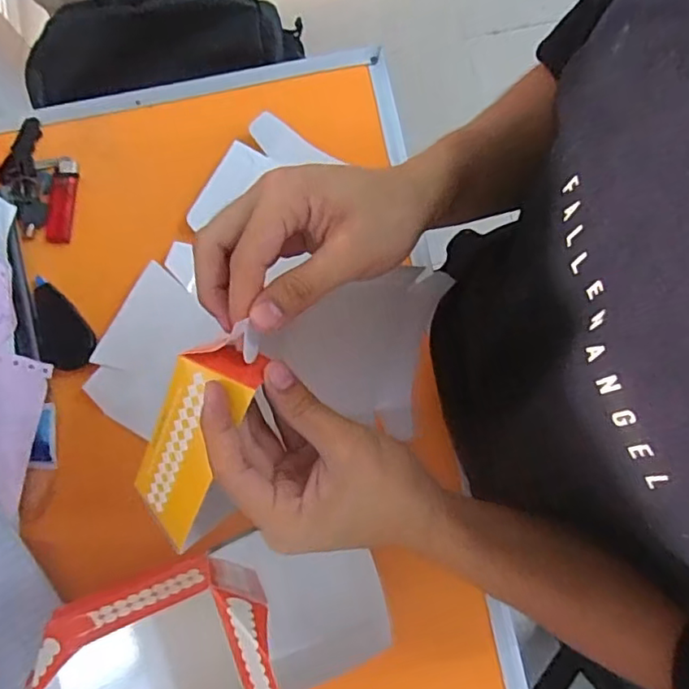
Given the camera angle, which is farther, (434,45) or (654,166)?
(434,45)

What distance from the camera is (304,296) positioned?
0.28 metres

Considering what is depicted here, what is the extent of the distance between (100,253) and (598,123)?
18.83 inches

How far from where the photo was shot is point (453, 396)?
50.0 cm

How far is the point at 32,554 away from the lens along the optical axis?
485 millimetres

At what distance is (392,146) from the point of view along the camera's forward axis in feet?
2.12

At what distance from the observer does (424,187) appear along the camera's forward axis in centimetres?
30.7

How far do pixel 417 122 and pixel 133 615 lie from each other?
2323 mm

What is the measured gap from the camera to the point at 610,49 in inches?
10.57

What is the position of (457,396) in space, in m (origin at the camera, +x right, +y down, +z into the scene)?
(0.096, 0.044, 0.499)

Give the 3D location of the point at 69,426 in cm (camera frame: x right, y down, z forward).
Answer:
(-24.3, 7.2, 52.0)

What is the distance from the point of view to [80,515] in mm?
496

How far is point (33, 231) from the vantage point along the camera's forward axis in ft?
1.84

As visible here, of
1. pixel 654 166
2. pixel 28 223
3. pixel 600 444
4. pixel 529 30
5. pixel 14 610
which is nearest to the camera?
pixel 654 166

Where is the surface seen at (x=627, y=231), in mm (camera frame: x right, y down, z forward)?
(110, -44, 229)

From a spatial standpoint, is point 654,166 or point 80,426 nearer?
point 654,166

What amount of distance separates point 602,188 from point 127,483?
0.43m

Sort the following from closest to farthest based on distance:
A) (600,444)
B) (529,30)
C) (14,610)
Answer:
(600,444)
(14,610)
(529,30)

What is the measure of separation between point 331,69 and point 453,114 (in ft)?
6.45

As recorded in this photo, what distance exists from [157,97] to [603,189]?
0.48 metres

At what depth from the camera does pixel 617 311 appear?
0.24 meters

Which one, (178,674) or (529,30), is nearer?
(178,674)

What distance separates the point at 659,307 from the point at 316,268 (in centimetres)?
14.7
